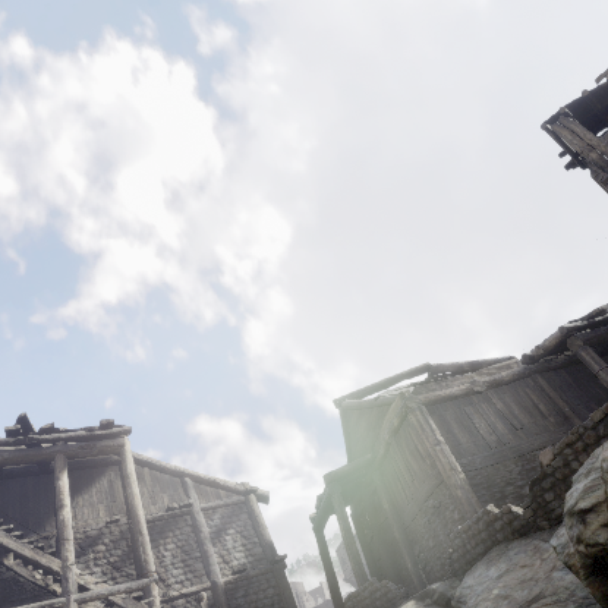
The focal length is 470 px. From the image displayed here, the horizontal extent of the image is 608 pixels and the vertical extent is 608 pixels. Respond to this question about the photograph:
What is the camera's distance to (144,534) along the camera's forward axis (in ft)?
48.1

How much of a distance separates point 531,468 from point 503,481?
1.09 metres

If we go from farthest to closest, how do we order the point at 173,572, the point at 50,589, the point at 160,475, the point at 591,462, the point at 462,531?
the point at 160,475 → the point at 173,572 → the point at 50,589 → the point at 462,531 → the point at 591,462

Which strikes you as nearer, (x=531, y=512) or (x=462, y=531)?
(x=531, y=512)

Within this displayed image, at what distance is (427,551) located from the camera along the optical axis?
52.5 feet

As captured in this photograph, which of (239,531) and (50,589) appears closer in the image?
(50,589)

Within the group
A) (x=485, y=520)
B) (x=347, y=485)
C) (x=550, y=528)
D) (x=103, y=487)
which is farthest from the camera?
(x=347, y=485)

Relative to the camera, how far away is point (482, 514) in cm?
999

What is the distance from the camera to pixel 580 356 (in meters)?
15.6

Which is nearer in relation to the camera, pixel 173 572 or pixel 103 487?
pixel 173 572

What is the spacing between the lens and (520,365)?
17755mm

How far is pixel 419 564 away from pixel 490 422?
18.9 feet

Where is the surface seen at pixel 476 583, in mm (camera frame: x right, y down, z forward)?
(3228, 5344, 8955)

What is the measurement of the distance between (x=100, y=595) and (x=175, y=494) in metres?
5.52

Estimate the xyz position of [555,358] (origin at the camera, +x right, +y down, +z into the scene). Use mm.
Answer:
(9205, 2108, 18217)

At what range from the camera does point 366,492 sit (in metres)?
20.3

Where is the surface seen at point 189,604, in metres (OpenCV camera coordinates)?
(-4.03, 10.54, 15.53)

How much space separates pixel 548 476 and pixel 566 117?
10.8 metres

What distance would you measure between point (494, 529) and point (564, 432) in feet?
25.0

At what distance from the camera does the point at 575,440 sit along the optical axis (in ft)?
26.3

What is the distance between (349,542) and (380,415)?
4797 millimetres

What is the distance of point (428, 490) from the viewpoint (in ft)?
50.3

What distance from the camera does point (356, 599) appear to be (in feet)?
43.2
